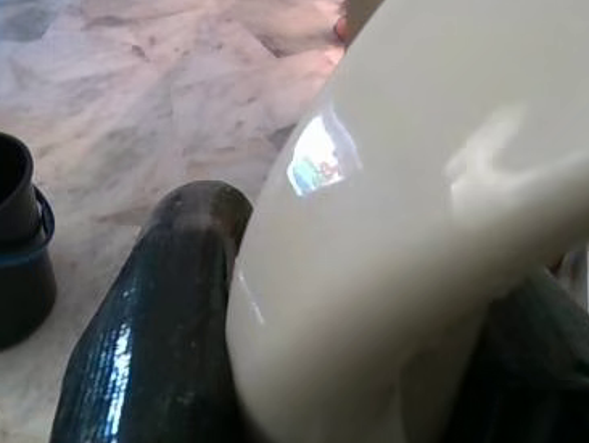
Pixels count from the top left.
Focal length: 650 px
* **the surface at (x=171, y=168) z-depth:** 1.357 m
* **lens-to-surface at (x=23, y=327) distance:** 0.996 m
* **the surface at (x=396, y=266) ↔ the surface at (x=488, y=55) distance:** 0.022 m
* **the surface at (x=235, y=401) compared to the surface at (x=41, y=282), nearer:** the surface at (x=235, y=401)
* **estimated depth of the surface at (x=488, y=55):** 0.062 m
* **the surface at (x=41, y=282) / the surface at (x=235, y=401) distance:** 1.013 m
